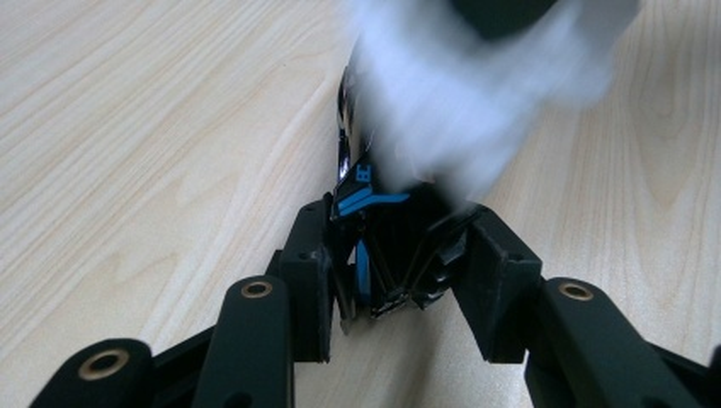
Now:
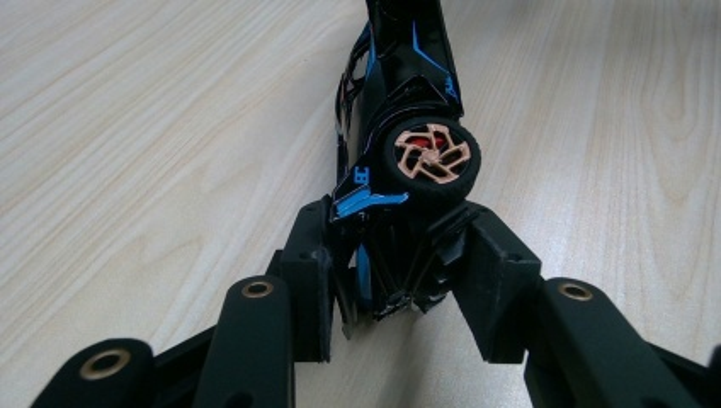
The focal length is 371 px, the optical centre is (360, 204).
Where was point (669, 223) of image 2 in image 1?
[656, 227]
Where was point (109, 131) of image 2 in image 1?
[85, 145]
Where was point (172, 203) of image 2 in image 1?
[147, 218]
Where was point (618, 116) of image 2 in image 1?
[605, 115]
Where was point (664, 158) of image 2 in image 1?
[652, 158]
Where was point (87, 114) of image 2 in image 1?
[63, 128]
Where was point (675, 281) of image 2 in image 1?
[662, 288]
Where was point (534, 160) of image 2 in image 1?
[518, 164]
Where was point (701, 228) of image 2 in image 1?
[689, 232]
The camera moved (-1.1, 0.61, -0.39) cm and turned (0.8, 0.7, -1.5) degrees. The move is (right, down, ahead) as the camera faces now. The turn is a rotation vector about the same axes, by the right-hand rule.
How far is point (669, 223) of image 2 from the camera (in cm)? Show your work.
Same point in image 1: (656, 227)
Lens distortion: small
Without the rotation = (656, 227) rotated by (-0.8, -0.7, 1.5) degrees = (648, 240)
Shift in x = 648 − 669 = -21 px
Pixels from centre = 648 − 360 = 288 px
Depth = (focal length × move right − pixels from centre × move ahead) / shift = (371 × (-1.1) − 288 × (-0.39)) / (-21) = (-408.1 − (-112.32)) / (-21) = -295.78 / (-21) = 14.1 cm
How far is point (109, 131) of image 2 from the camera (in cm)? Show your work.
Same point in image 1: (85, 145)
Lens distortion: small
Without the rotation = (85, 145) rotated by (-0.8, -0.7, 1.5) degrees = (80, 143)
Shift in x = 80 − 109 = -29 px
Pixels from centre = 80 − 360 = -280 px
Depth = (focal length × move right − pixels from centre × move ahead) / shift = (371 × (-1.1) − (-280) × (-0.39)) / (-29) = (-408.1 − 109.2) / (-29) = -517.3 / (-29) = 17.8 cm
